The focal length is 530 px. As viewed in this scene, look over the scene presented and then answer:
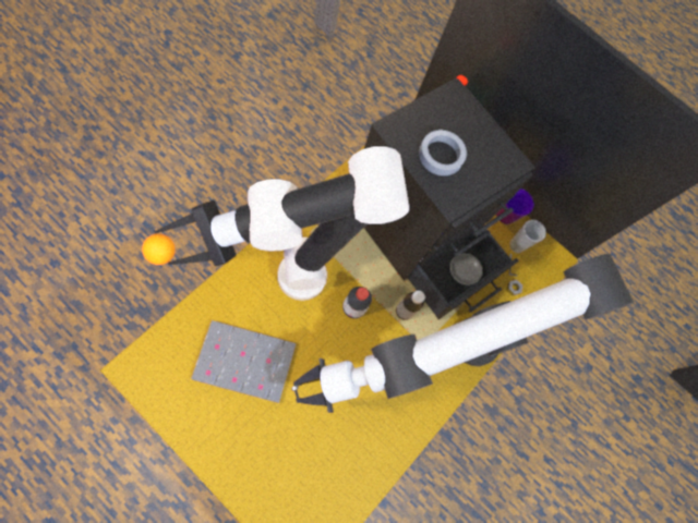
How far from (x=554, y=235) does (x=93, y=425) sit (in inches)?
67.99

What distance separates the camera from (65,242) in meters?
2.09

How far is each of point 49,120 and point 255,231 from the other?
69.25 inches

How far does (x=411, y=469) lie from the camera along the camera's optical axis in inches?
78.40

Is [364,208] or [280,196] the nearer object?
[364,208]

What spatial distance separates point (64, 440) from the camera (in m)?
1.85

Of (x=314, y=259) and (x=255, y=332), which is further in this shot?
(x=255, y=332)

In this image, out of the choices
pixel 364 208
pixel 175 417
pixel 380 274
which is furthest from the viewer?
pixel 380 274

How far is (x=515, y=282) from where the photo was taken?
1.54 m

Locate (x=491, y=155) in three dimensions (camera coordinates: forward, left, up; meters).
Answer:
(1.210, -0.327, 0.244)

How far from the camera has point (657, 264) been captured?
246.7 centimetres

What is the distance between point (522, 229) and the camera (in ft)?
4.93

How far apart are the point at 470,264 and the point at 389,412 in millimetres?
490

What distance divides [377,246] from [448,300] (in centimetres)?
25.4

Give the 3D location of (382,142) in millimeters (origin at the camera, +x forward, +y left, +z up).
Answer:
(1191, -75, 270)

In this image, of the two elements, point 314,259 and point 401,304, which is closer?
point 314,259

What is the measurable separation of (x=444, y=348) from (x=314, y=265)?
0.38 metres

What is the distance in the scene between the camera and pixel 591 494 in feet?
6.75

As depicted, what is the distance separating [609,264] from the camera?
3.534 feet

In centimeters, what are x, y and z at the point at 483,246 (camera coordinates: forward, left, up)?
(153.3, -39.2, 4.3)

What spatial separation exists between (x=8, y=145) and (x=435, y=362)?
6.771ft

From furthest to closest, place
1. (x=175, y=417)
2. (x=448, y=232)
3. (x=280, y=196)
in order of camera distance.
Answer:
(x=175, y=417) > (x=448, y=232) > (x=280, y=196)

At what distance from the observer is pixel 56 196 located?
2.15m
